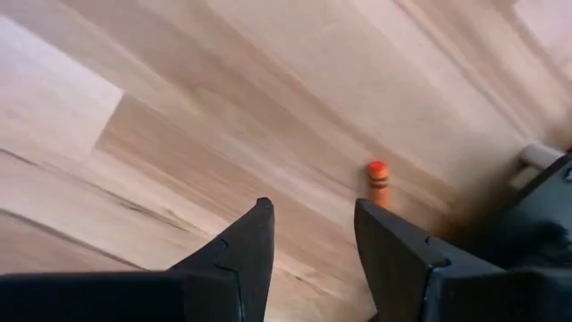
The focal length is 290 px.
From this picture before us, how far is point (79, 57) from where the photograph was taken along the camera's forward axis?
0.119 metres

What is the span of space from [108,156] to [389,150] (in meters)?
0.140

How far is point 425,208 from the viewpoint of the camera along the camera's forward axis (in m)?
0.171

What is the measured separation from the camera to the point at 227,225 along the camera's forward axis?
0.162 meters

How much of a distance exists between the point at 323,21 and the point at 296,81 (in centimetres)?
2.7

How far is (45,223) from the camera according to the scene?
15.0 cm

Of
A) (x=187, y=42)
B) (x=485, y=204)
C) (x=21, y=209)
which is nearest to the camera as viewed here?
(x=187, y=42)

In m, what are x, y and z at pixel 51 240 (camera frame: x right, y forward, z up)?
(-0.130, 0.155, -0.043)

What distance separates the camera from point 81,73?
0.122m

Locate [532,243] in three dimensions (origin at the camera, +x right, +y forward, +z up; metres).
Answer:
(0.125, 0.149, -0.043)

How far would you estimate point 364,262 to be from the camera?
0.095 m

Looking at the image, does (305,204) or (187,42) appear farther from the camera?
(305,204)

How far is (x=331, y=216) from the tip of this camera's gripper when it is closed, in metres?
0.060

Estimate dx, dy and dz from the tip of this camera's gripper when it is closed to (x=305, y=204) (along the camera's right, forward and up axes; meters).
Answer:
(-0.003, 0.052, -0.006)

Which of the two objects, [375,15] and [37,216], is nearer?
[375,15]

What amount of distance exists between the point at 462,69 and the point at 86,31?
166mm

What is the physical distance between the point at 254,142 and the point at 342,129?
0.145ft

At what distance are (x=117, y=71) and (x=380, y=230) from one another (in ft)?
0.401

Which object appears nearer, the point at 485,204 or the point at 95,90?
the point at 95,90

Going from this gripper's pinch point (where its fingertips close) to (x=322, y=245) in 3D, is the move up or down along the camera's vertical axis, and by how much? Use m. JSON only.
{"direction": "down", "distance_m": 0.033}

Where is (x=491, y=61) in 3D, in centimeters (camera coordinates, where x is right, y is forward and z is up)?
(9.5, 13.7, 4.7)

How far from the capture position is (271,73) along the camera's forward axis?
0.425 feet

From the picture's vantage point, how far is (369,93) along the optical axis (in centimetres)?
13.8

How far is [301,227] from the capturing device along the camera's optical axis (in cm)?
16.8

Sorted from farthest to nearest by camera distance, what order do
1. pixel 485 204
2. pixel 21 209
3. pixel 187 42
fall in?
pixel 485 204
pixel 21 209
pixel 187 42

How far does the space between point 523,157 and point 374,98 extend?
9.7 centimetres

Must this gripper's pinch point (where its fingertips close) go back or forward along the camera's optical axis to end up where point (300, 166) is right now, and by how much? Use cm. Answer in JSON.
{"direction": "forward", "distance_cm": 4.2}
